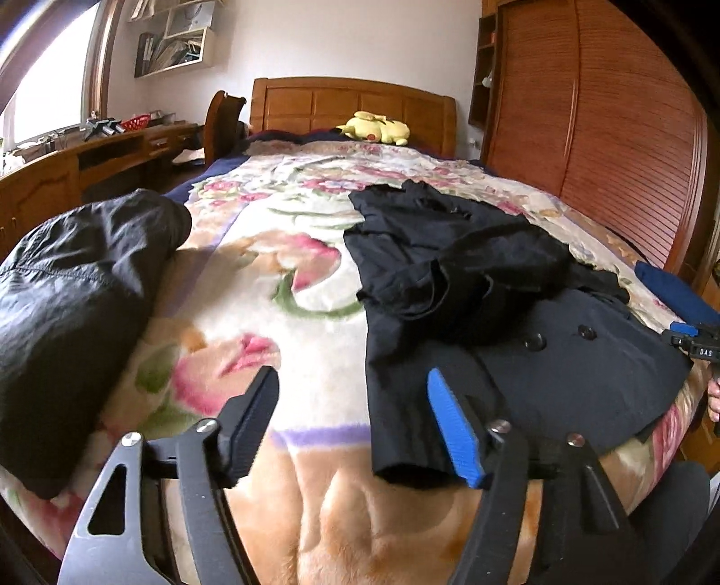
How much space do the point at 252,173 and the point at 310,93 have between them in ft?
3.628

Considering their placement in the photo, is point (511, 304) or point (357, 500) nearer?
point (357, 500)

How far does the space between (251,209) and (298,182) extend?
0.784 feet

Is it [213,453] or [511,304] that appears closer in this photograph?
[213,453]

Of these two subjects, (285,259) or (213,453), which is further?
(285,259)

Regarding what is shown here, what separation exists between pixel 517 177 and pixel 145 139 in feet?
6.382

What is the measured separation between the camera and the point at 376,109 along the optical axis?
4.852 feet

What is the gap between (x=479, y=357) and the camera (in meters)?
0.191

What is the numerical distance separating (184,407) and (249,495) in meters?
0.072

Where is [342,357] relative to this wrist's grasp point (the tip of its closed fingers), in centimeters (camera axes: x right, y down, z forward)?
(-0.7, 0.4, 6.4)

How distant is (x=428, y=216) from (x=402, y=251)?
14.1 centimetres

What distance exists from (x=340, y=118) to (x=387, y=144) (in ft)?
1.225

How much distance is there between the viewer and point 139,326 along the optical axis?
7.09 inches

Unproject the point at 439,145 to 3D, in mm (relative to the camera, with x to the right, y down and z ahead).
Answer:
(599, -1080, 1628)

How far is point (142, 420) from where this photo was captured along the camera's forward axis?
125 millimetres

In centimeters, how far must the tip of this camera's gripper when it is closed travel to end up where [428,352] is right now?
7.8

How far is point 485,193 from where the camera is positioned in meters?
0.827

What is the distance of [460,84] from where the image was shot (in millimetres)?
1449

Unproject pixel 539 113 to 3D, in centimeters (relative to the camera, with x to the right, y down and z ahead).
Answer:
(95.3, -96.6, 92.3)

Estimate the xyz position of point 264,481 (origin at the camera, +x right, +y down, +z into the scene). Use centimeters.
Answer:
(-4.2, 8.4, 10.7)

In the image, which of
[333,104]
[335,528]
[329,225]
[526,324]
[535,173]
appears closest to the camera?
[335,528]

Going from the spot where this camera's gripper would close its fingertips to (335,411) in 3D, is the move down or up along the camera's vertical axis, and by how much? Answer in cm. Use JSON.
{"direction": "down", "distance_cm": 2.7}

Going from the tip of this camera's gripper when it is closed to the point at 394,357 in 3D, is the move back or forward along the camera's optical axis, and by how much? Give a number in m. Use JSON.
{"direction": "forward", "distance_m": 0.046}

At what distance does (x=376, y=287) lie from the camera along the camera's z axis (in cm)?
24.1

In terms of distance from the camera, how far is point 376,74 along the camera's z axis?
139.7cm

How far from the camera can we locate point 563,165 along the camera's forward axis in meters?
0.879

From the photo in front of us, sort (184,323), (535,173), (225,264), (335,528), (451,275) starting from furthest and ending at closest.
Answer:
1. (535,173)
2. (225,264)
3. (184,323)
4. (451,275)
5. (335,528)
